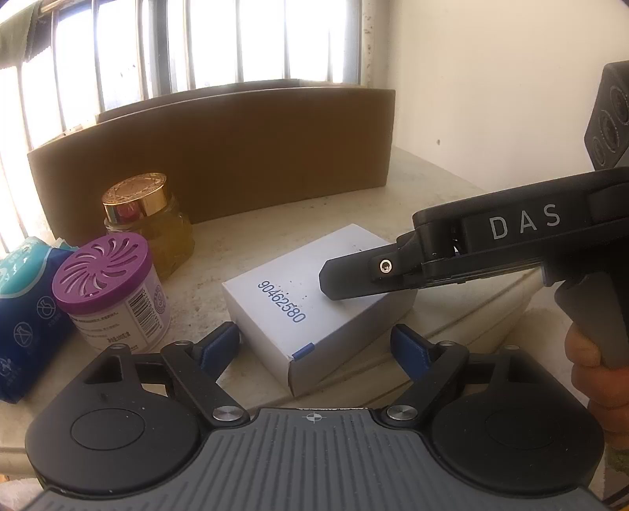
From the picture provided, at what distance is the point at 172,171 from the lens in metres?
0.227

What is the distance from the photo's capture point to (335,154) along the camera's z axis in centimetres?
28.8

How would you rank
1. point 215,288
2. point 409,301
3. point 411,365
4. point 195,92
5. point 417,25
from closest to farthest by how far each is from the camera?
point 411,365 < point 409,301 < point 215,288 < point 195,92 < point 417,25

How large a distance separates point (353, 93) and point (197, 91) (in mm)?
302

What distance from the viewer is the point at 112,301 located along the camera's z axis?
4.71 inches

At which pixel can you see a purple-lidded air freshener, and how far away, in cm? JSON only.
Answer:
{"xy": [107, 291], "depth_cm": 11.7}

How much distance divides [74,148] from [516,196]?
0.286 metres

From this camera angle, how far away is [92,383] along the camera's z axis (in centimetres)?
6.5

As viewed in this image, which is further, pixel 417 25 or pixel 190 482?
pixel 417 25

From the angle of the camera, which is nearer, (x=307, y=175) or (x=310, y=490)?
(x=310, y=490)

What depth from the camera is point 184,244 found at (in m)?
0.214

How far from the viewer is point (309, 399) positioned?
0.442 ft

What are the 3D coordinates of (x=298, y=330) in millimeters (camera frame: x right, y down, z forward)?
(-8, 29, 120)

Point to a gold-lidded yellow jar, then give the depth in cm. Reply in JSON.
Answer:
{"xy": [149, 224], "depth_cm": 18.0}

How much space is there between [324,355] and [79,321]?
13.0cm

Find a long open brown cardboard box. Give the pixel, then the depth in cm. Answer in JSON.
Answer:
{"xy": [220, 153], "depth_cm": 23.9}

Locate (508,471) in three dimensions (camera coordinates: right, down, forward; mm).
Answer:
(36, 40, 36)

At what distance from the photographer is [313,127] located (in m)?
0.261

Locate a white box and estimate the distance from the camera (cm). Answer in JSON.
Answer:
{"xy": [314, 298], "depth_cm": 13.5}

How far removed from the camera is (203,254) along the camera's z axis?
8.97 inches

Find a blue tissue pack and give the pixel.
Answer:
(23, 307)

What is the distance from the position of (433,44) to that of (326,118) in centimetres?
59.7
